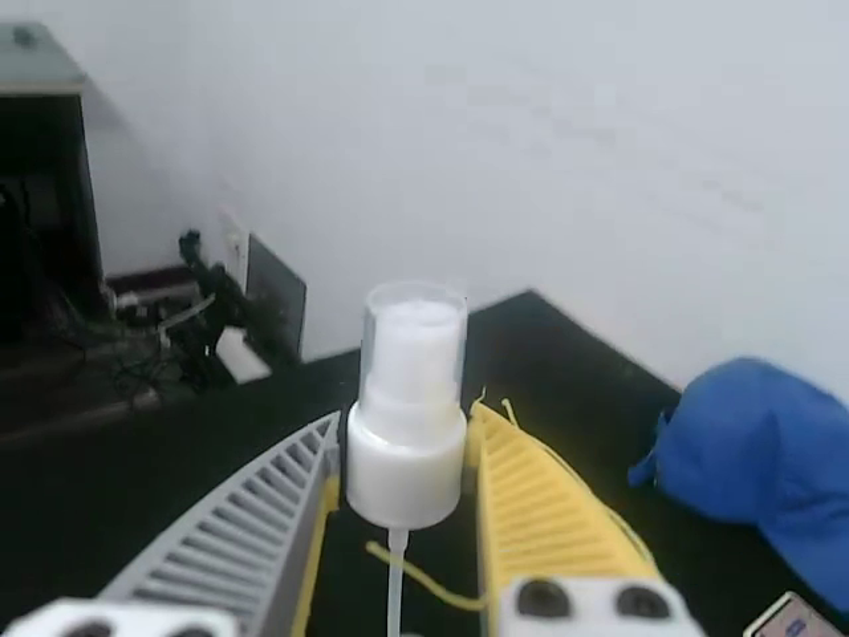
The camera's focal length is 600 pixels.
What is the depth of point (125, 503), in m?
0.467
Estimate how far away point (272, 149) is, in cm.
133.9
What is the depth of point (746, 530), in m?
0.533
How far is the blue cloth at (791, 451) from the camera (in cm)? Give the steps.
True span ~ 13.1 cm
Endpoints: (748, 523), (827, 393)
Apparent span = sqrt((827 - 748)**2 + (523 - 393)**2) = 152 px
Depth = focal length * true span / apparent span = 600 * 13.1 / 152 = 51.7 cm
